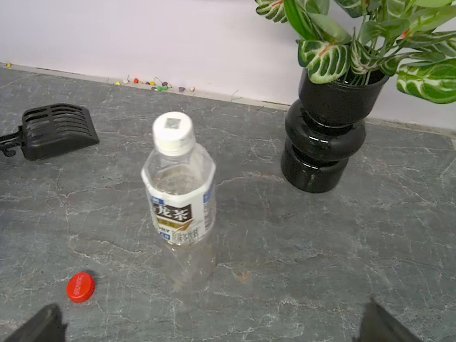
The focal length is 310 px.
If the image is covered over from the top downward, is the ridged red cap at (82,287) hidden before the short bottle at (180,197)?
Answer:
no
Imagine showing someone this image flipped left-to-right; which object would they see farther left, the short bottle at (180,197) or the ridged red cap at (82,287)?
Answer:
the short bottle
